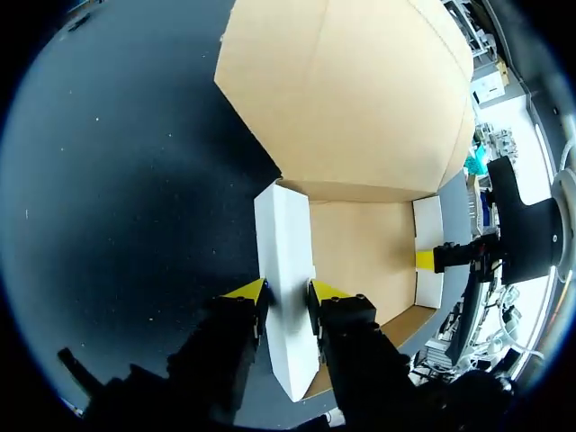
I want the one farther from the camera, the point at (316, 99) or the point at (371, 172). Reply in plain English.
the point at (371, 172)
i need the depth for the point at (301, 206)
A rough figure will do. Reply in plain English.
4 inches.
What is the distance between the point at (197, 204) and the point at (316, 99), measured point to point? A rough figure will do. Reply in plain English.
Somewhere around 3 inches.
Could you work out the distance between the point at (328, 247) and the point at (414, 113)? A rough figure will do. Reply in plain English.
Best guess: 5 inches.
